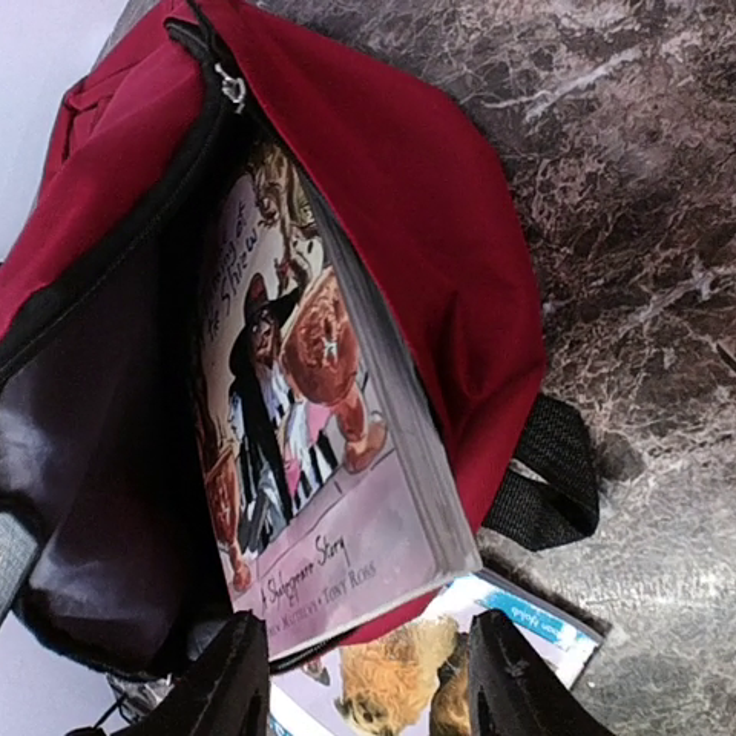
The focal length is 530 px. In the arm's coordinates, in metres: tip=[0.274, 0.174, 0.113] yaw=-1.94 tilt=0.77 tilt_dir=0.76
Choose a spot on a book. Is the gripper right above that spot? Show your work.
Book: at (338, 514)
Going straight down, the gripper lands at: (565, 485)
Gap right in the picture ≈ -0.031 m
Gap up in the picture ≈ 0.009 m (measured parallel to the ground, though from here the point appears below the landing spot)
Picture right, in the arm's axes = (cos(yaw), sin(yaw)) = (cos(-1.94), sin(-1.94)) = (-0.361, -0.933)
Picture up, in the arm's axes = (-sin(yaw), cos(yaw)) = (0.933, -0.361)
Move = gap right × picture right + gap up × picture up = -0.031 × (-0.361, -0.933) + 0.009 × (0.933, -0.361) = (0.020, 0.026) m
Target = tip + move = (0.274, 0.174) + (0.020, 0.026) = (0.294, 0.200) m
Distance to move = √(0.020² + 0.026²) = 0.033 m
Lined up (within 0.02 m)? 0.033 ≥ 0.02, so no
